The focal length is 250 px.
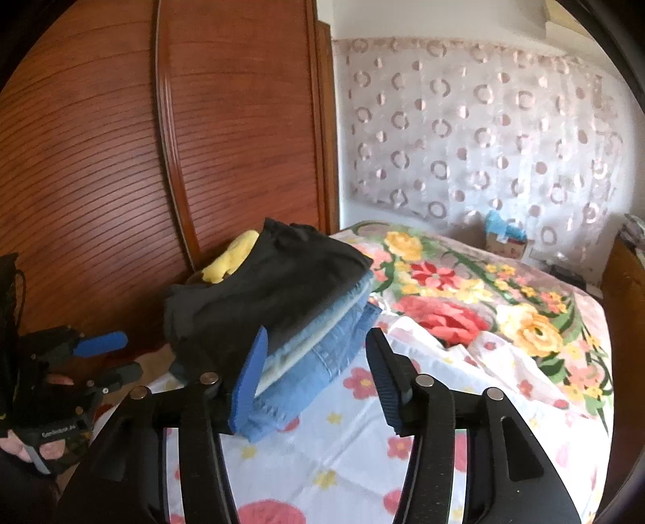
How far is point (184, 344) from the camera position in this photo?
0.210 meters

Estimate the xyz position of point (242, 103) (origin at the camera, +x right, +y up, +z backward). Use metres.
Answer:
(-0.250, 0.553, -0.683)

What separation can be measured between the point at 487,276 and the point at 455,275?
16.4cm

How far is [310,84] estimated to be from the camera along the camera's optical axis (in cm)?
87.1

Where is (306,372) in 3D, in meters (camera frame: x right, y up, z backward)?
(-0.009, -0.108, -0.238)

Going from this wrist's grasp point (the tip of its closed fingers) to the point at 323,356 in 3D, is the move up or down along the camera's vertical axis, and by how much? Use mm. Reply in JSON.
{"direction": "down", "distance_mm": 58}

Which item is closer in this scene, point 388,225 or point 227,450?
point 227,450

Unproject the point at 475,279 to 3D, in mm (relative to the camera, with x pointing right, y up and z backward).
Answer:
(669, -52, -891)

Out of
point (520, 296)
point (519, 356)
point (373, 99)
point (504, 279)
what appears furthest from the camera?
point (373, 99)

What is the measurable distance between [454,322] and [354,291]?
60.5 cm

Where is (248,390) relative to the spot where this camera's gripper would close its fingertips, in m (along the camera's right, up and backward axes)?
(-0.025, -0.008, 0.051)

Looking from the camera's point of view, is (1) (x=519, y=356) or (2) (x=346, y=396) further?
(1) (x=519, y=356)

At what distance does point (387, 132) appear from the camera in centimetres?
164.4

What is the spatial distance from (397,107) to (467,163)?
64.9 cm

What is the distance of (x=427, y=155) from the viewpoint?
154.9 cm

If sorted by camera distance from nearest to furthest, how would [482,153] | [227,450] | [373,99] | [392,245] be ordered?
[227,450] < [392,245] < [482,153] < [373,99]

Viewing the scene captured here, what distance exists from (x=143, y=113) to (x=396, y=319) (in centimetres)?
91.0

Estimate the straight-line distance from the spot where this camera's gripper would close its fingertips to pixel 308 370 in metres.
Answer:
0.130

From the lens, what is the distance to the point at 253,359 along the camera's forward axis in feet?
0.289

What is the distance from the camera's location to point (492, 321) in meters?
0.684

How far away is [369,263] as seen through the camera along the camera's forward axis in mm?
277

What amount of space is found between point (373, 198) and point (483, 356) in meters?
1.736

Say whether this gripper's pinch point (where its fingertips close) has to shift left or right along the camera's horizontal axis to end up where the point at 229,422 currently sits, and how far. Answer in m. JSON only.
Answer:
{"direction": "left", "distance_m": 0.026}

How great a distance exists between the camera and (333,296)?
0.253 metres

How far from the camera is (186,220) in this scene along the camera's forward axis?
685 mm

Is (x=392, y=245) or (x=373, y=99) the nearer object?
(x=392, y=245)

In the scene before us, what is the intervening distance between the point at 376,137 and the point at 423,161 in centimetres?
41.3
